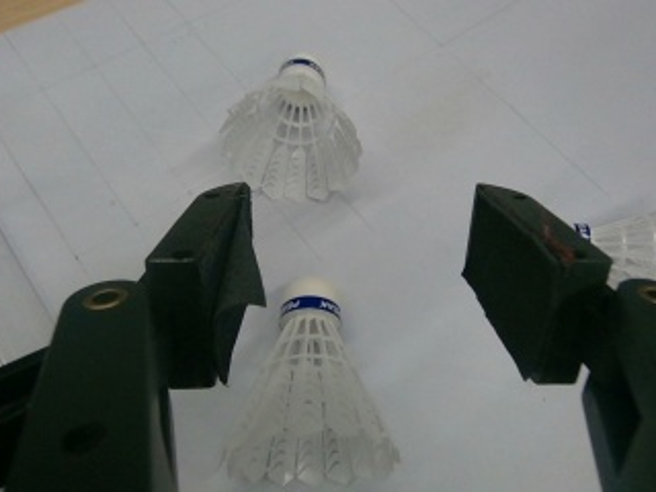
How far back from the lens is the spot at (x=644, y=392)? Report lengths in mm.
About 60 millimetres.
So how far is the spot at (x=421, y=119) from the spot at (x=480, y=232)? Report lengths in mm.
164 millimetres
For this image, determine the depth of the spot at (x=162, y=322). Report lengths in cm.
About 8.1 centimetres.
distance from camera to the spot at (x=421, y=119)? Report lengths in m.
It's about 0.254 metres away.
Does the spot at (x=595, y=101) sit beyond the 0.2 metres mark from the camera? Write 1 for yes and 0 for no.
1
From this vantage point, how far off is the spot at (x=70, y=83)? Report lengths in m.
Maybe 0.247 metres.
